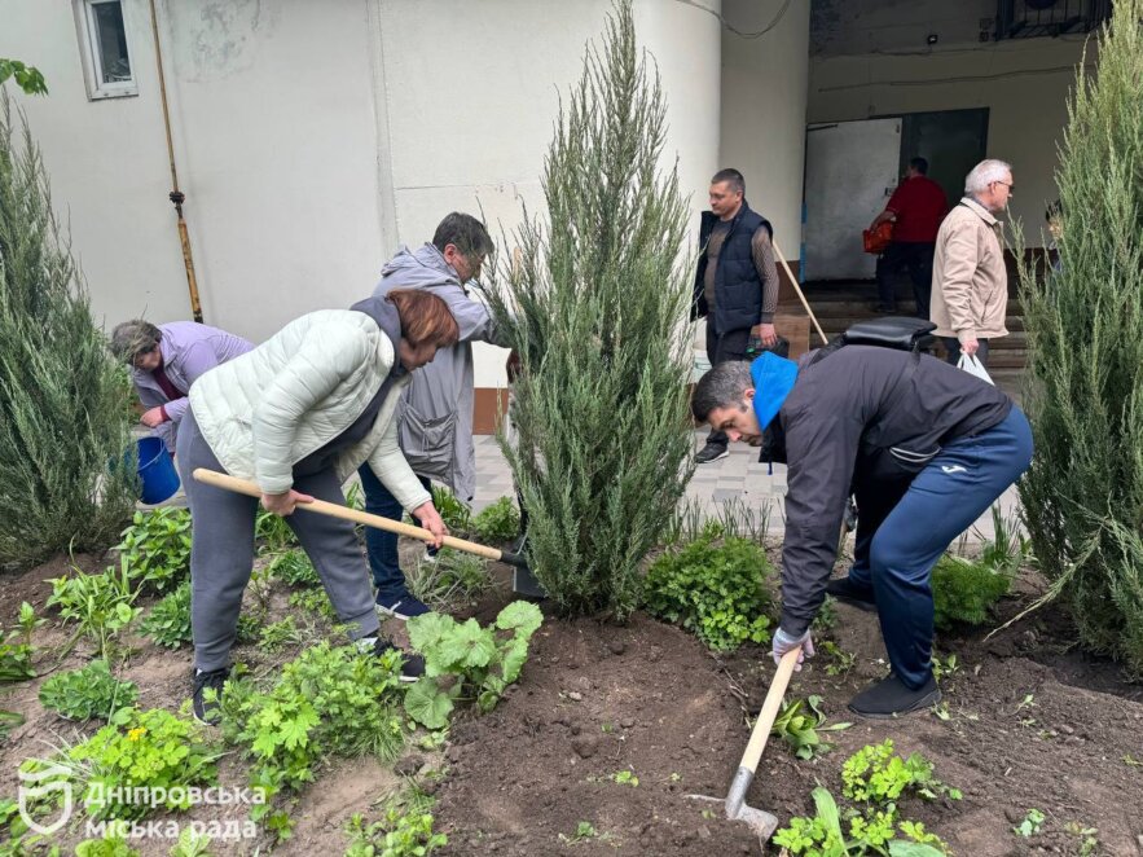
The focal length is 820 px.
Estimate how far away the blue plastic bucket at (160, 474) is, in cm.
476.6
